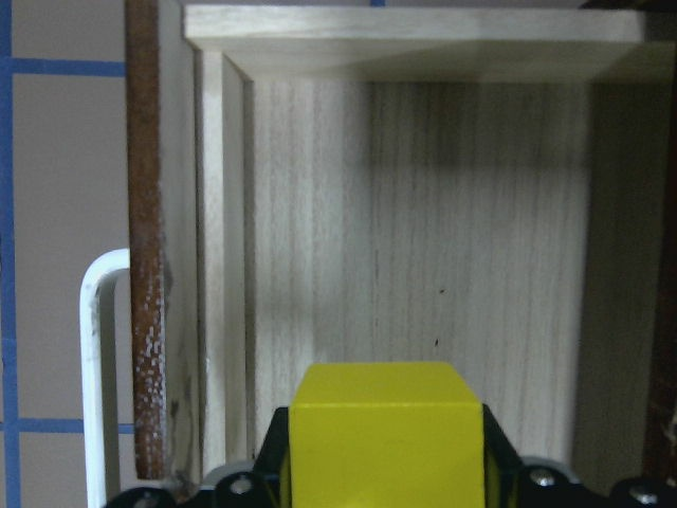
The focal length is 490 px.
Q1. What's the depth to the spot at (4, 151)? Measure in centimetres.
A1. 32.0 centimeters

Q2. What distance separates the spot at (345, 493) from the camera? Measure in centimetres.
A2. 12.5 centimeters

Q3. Say the depth of the spot at (377, 194). Measure in centimetres.
A3. 20.7 centimeters

Q4. Can you tell how far the spot at (187, 54) is from the camera? Measure in centimetres.
A4. 15.3 centimeters

Q5. Work out how far the spot at (407, 477) is from the camera's viewpoint. Measure in centimetres.
A5. 12.4 centimeters

